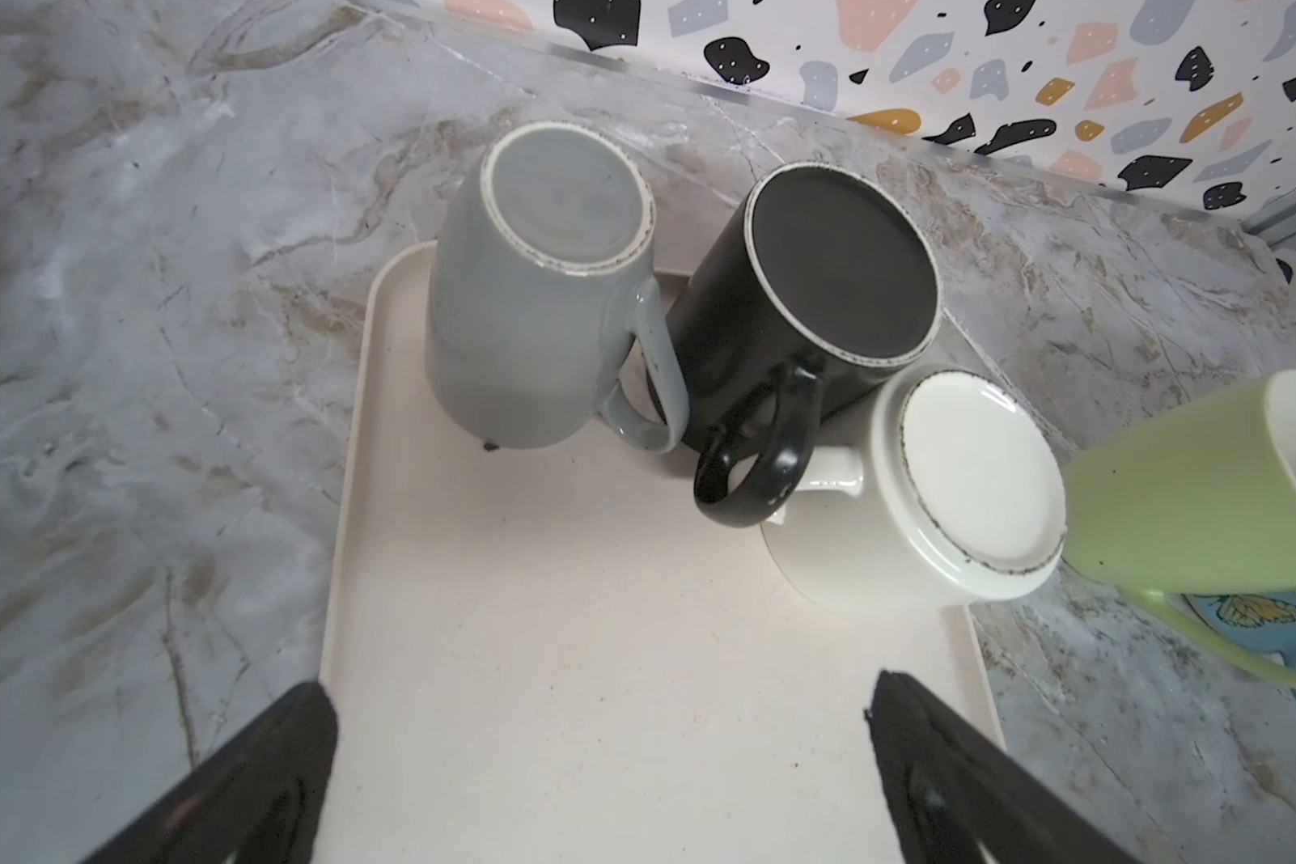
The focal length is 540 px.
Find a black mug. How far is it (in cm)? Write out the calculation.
Location: (806, 306)
Edges: (700, 265), (850, 404)
Apparent size = √((850 − 700)² + (404 − 265)²) = 205 px
Physical size ≈ 7.0 cm
Distance = focal length × physical size ÷ apparent size = 540 × 7.0 ÷ 205 = 18.4 cm
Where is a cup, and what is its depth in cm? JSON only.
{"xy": [920, 518], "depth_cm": 17.6}
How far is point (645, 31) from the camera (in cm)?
35.7
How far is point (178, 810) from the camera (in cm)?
6.6
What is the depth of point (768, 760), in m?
0.21
